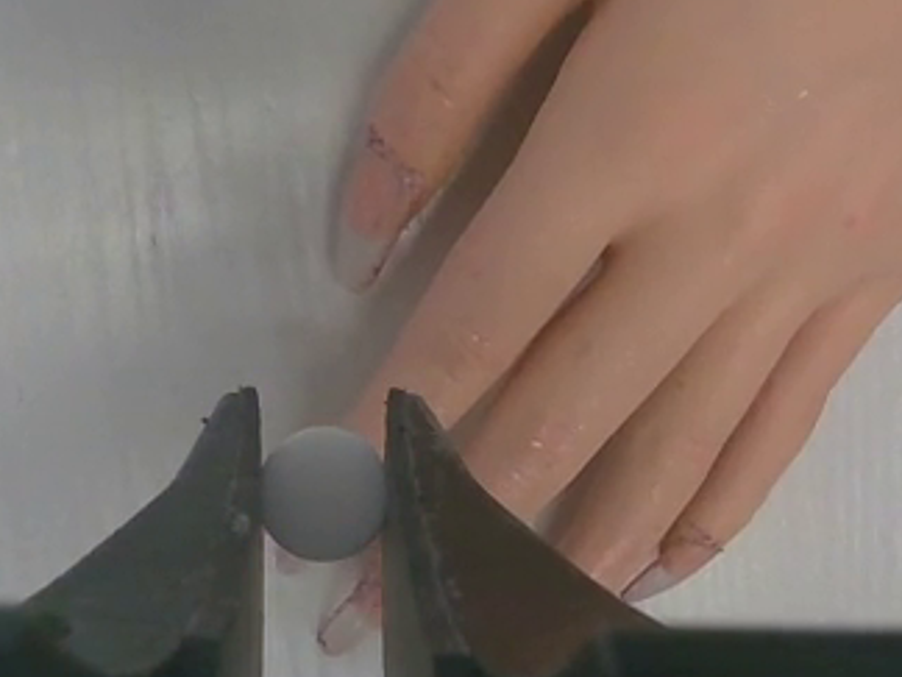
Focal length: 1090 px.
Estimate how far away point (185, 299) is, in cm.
18.8
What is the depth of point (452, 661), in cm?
6.4
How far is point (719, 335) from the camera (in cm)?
16.4
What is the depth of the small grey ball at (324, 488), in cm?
13.0
